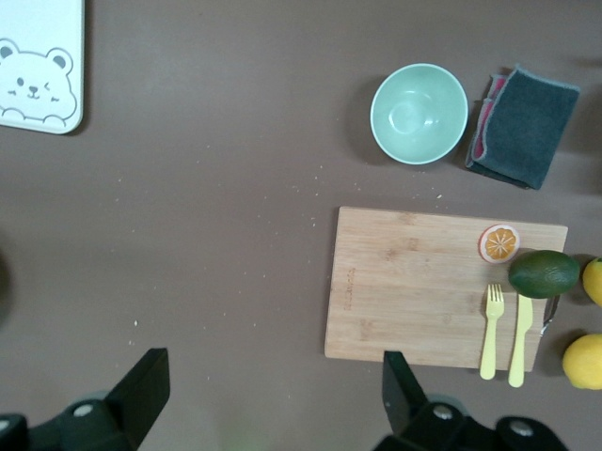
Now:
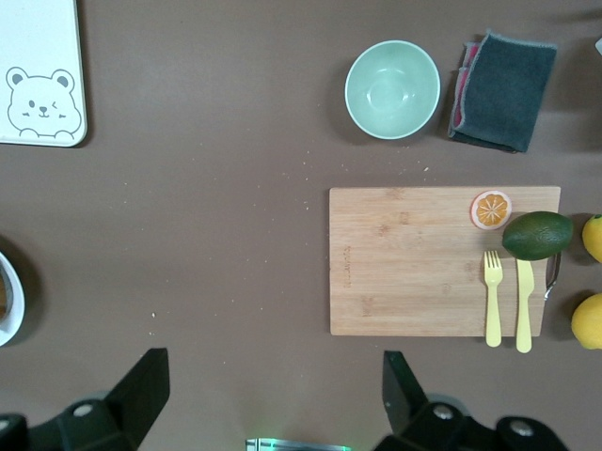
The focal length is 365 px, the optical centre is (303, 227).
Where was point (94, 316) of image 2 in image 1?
[68, 319]
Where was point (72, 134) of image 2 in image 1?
[65, 121]
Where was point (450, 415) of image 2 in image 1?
on the gripper
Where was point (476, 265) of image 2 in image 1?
[478, 297]
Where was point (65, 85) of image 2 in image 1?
[62, 65]
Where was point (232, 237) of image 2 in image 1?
[231, 247]
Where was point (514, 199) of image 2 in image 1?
[523, 235]
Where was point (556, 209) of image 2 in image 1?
[561, 249]
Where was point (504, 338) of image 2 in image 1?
[498, 371]
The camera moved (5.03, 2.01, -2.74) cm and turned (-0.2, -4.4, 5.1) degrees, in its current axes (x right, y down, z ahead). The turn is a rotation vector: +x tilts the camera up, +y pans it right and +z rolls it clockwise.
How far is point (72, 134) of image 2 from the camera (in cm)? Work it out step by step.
Match in image 1: (65, 121)
Lens distortion: small
Corrected for the turn = (65, 121) rotated by (0.2, 4.4, -5.1) degrees = (95, 144)
Shift in x = 95 - 72 = 23 px
Pixels from centre = 95 - 303 = -208 px
Depth = (focal length * move right - pixels from centre * move ahead) / shift = (365 * 5.03 - (-208) * (-2.74)) / 23 = (1835.95 - 569.92) / 23 = 1266.03 / 23 = 55.0 cm
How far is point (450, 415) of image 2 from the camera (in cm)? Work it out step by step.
Match in image 1: it moves with the camera, so can't triangulate
Depth ~ 10.1 cm
